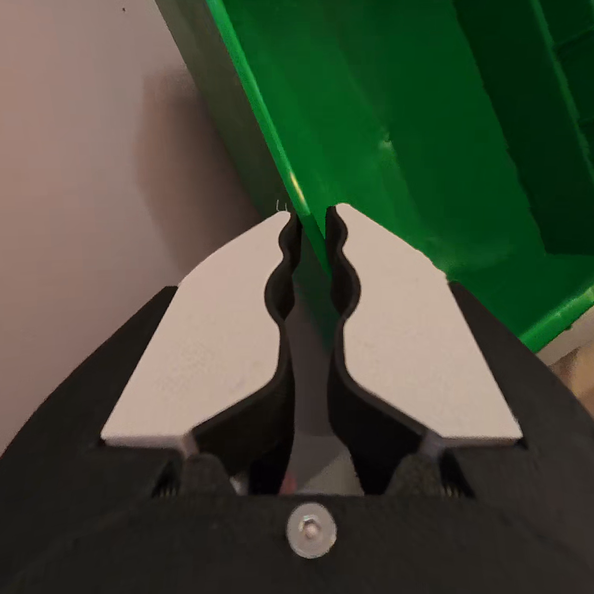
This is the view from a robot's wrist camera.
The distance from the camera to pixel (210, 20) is 11.8 cm.
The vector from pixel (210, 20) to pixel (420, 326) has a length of 11.1 cm.
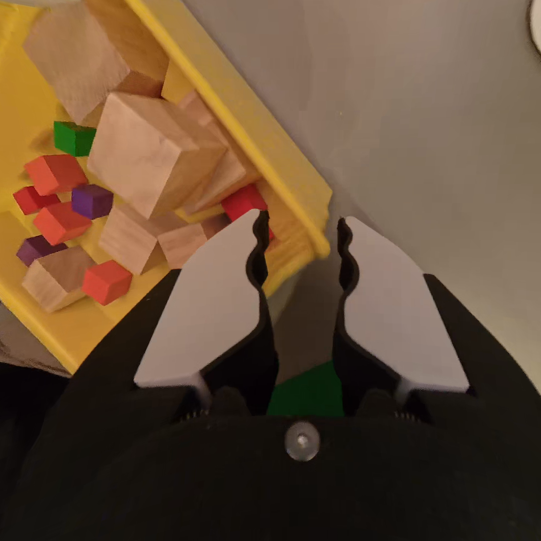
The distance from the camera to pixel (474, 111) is 14.5 cm.
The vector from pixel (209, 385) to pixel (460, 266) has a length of 18.5 cm.
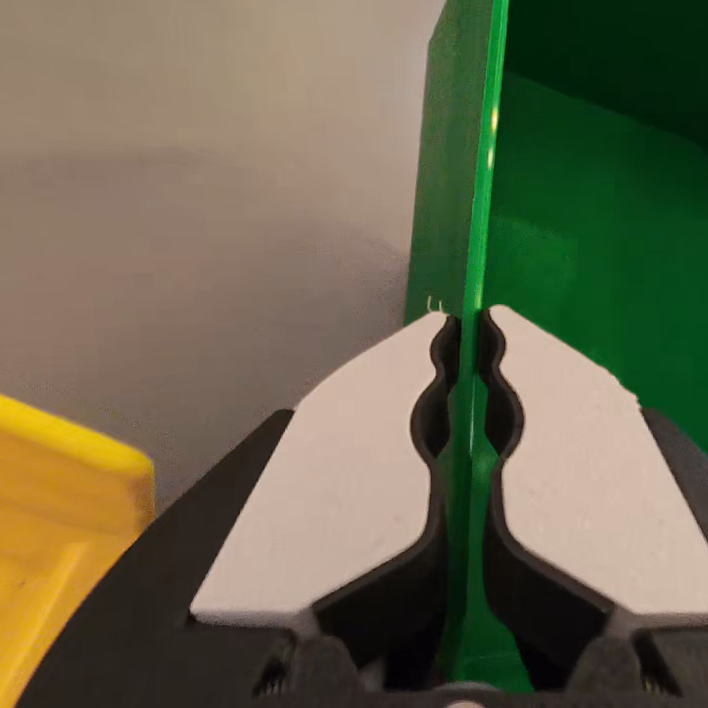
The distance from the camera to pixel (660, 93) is 23.6 cm.
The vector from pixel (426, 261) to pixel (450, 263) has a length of 3.3 cm.
